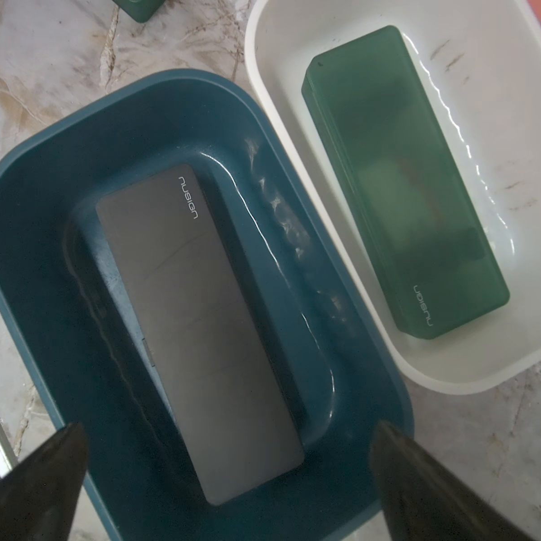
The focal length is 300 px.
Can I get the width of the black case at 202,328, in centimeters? Roughly 7.0 centimeters
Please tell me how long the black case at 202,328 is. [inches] Roughly 7.7 inches
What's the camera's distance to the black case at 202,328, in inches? Roughly 7.7 inches
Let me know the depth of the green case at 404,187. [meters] Roughly 0.211 meters
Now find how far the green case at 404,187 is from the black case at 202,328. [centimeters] Roughly 16.6 centimeters
